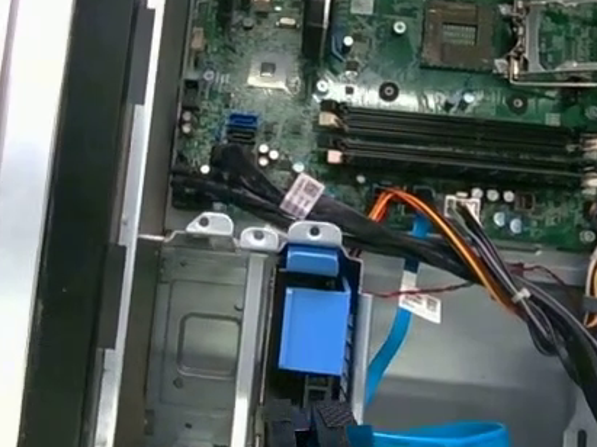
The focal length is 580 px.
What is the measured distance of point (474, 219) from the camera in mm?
294

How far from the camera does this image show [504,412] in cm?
34.3

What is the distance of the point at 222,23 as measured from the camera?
335 millimetres

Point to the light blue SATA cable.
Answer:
[430, 439]

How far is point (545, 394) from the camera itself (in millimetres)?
344

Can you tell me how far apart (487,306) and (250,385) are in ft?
0.67

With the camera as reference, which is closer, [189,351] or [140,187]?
[140,187]

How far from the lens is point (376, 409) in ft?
1.12

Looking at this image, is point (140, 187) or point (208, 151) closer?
point (140, 187)

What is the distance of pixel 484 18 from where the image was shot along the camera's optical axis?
13.34 inches

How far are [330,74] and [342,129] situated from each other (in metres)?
0.04

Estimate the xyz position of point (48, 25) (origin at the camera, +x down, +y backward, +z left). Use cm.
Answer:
(-12.6, -35.3, 15.9)

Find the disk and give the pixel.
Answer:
(314,321)

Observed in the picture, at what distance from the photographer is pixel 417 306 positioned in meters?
0.28

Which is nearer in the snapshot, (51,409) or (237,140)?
(51,409)

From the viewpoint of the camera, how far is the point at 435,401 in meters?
0.34

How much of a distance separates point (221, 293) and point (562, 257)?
7.81 inches

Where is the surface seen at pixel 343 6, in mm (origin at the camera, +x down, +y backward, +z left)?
(-129, -339, -27)

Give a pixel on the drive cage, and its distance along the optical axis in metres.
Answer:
(191,346), 0.337 metres

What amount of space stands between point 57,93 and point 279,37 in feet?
0.47
